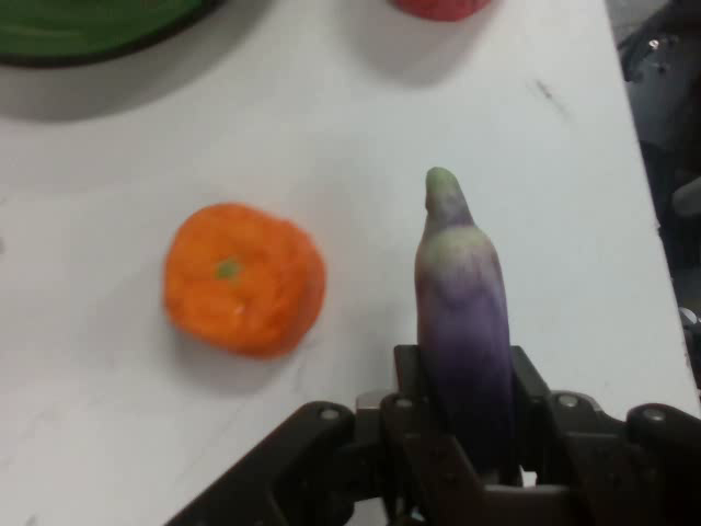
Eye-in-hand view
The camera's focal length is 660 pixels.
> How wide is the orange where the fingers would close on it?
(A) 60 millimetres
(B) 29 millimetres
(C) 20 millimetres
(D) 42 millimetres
A
